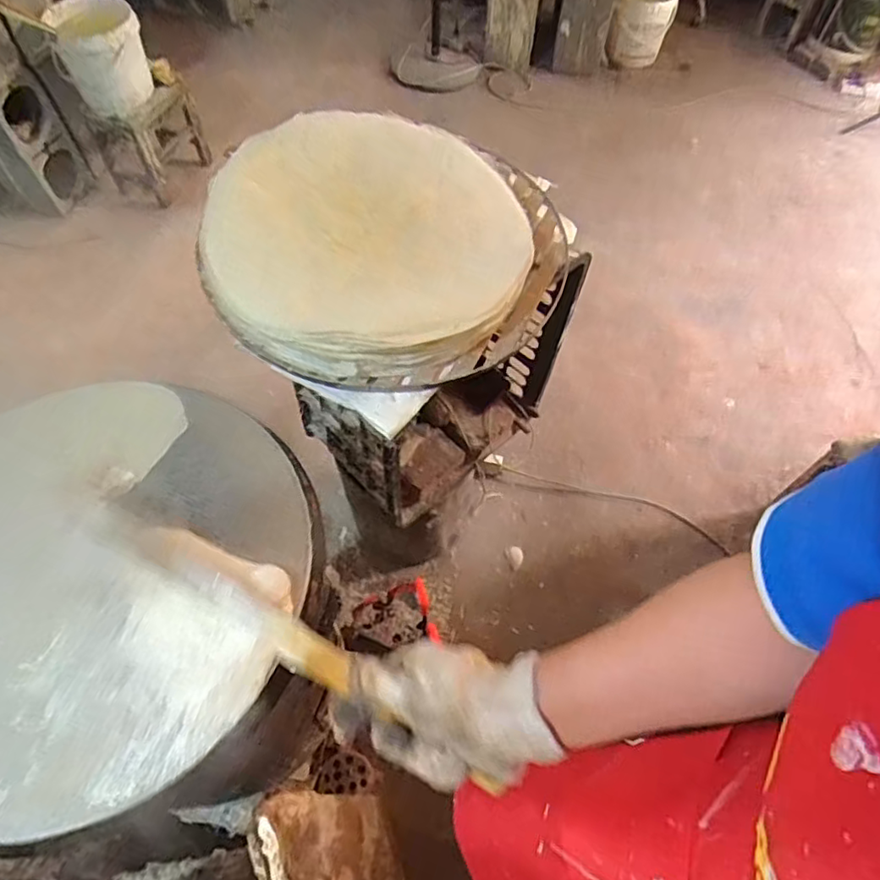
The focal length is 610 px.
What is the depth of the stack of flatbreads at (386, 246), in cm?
74.4
